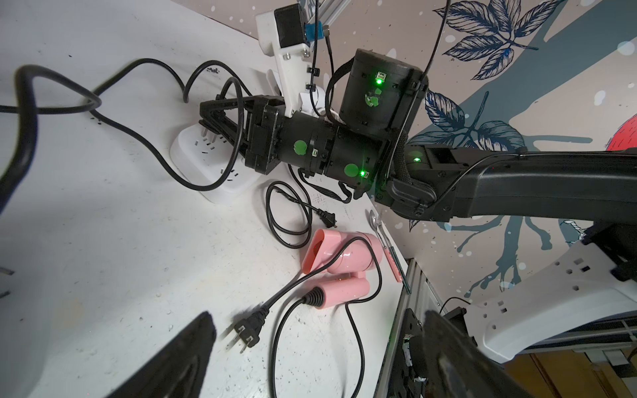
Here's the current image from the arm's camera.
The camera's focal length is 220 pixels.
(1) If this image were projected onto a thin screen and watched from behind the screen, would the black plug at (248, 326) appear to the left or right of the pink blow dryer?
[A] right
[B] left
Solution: [A]
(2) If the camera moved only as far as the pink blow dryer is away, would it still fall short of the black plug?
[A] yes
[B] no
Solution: [B]
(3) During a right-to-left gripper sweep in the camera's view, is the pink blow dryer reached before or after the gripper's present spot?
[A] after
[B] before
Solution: [B]
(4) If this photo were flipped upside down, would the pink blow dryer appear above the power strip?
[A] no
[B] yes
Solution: [B]
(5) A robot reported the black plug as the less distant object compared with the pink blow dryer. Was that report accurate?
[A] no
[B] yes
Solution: [B]
